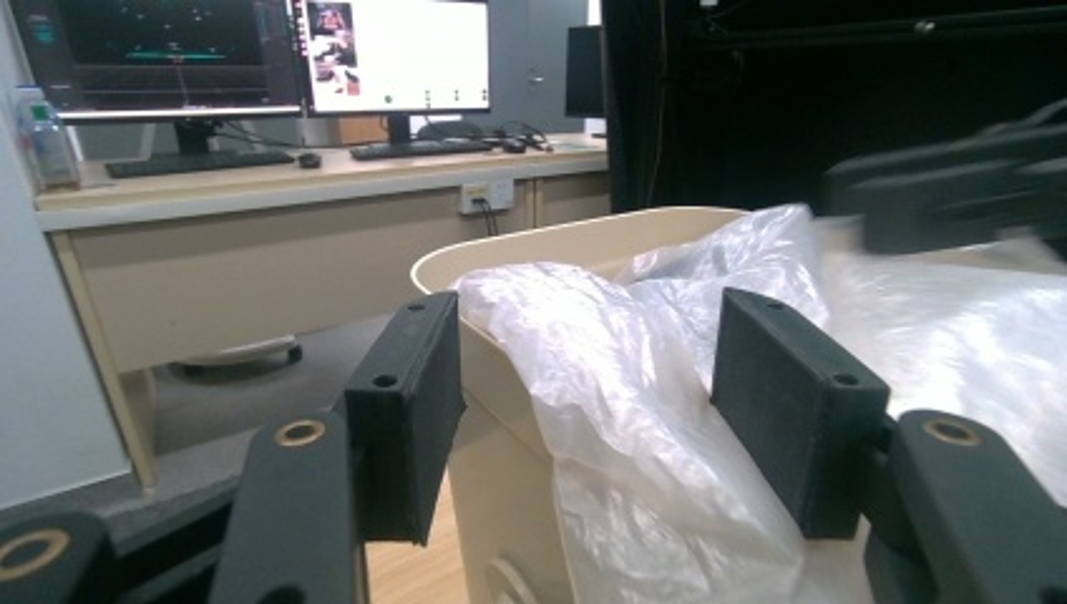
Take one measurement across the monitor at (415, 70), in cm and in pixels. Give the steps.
Actual size ≈ 57.8 cm
Endpoints: (303, 70), (486, 70)
Size in pixels = 486 − 303 = 183 px
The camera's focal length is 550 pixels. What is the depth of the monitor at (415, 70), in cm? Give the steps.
Depth = focal length × actual size / size in pixels = 550 × 57.8 / 183 = 173.7 cm
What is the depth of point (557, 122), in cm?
511.8
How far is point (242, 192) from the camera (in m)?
1.25
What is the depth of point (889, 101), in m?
1.09
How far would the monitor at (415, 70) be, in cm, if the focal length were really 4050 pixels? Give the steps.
Depth = focal length × actual size / size in pixels = 4050 × 57.8 / 183 = 1279.2 cm
